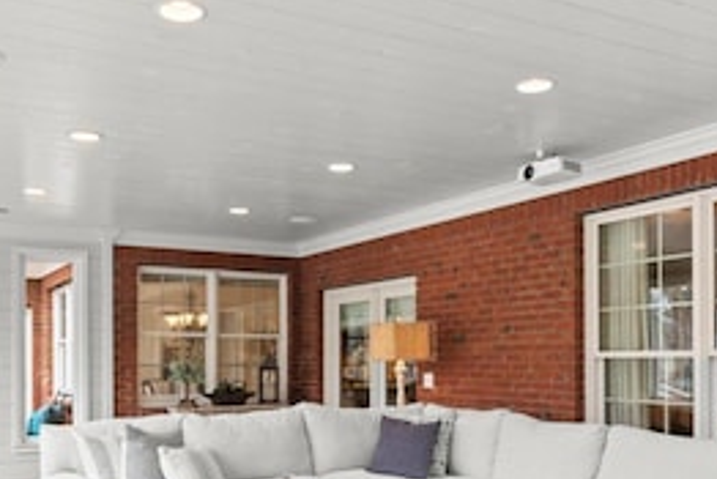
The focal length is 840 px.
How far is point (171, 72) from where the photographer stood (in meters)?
3.69

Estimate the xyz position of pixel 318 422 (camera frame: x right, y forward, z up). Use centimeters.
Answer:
(-28, 565, -126)

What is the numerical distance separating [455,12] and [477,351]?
358cm

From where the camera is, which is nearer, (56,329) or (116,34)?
(116,34)

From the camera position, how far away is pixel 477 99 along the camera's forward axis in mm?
4199

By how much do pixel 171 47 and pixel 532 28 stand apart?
1387 mm

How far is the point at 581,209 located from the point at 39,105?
3.33 meters

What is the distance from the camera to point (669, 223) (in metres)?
5.16

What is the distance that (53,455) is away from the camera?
488 centimetres

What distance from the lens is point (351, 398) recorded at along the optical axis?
26.3 feet

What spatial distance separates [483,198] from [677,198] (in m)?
1.56

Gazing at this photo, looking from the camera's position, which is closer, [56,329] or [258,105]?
[258,105]

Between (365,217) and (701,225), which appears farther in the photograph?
(365,217)

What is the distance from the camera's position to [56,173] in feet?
18.1

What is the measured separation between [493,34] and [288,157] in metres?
2.11

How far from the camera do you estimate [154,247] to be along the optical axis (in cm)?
800

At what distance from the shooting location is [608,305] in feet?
17.9

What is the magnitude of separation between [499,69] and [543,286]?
7.63 feet

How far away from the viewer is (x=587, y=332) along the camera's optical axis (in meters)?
5.50

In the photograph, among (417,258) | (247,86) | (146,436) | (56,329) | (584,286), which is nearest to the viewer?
(247,86)

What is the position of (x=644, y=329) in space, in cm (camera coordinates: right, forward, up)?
(172, 523, -57)

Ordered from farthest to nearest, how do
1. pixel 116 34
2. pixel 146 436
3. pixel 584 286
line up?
1. pixel 584 286
2. pixel 146 436
3. pixel 116 34

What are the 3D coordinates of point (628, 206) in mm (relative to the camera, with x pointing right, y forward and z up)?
(1619, 5332, 172)
